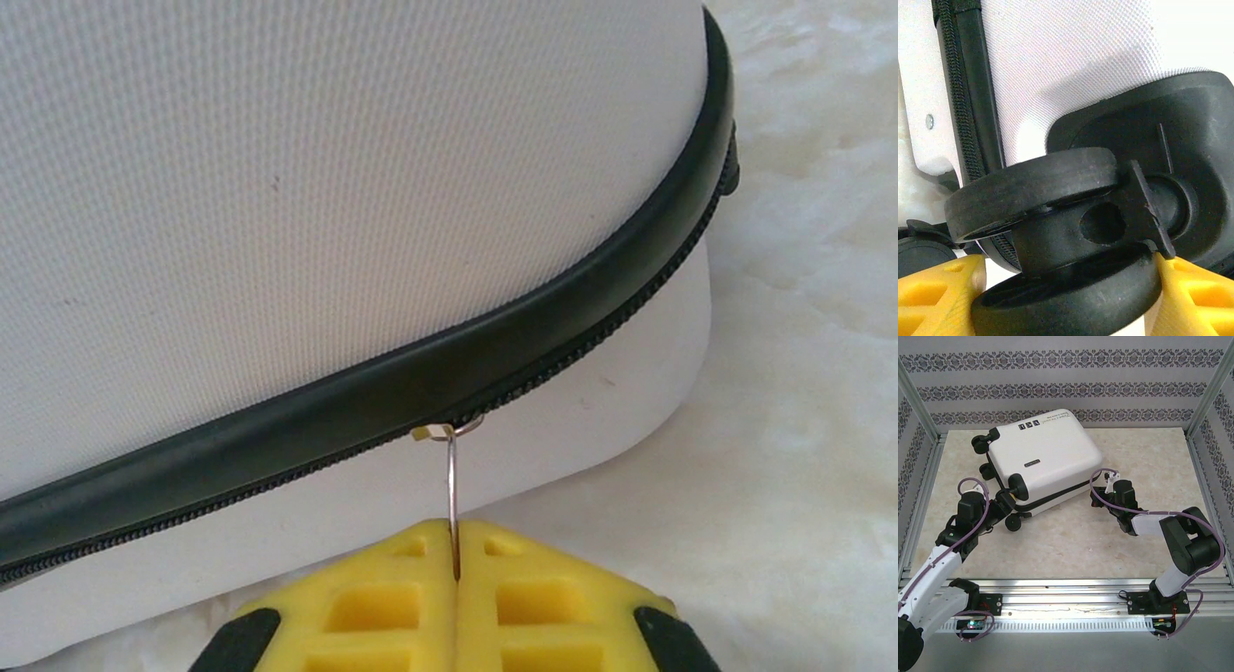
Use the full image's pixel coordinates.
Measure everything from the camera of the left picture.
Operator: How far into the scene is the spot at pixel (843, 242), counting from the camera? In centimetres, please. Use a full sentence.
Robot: The spot at pixel (843, 242) appears at a camera distance of 17.9 centimetres.
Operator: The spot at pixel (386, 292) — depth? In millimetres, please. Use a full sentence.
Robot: Looking through the camera, the spot at pixel (386, 292) is about 77 millimetres away.
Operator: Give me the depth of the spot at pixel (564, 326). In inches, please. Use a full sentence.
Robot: Measured from the camera, the spot at pixel (564, 326) is 3.1 inches away.
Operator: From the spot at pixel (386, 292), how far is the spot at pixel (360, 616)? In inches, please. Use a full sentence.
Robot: Between the spot at pixel (386, 292) and the spot at pixel (360, 616), the distance is 1.7 inches.
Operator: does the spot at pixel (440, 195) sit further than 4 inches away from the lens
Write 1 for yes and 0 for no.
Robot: 0
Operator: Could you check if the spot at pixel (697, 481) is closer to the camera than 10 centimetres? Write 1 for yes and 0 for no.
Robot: 0
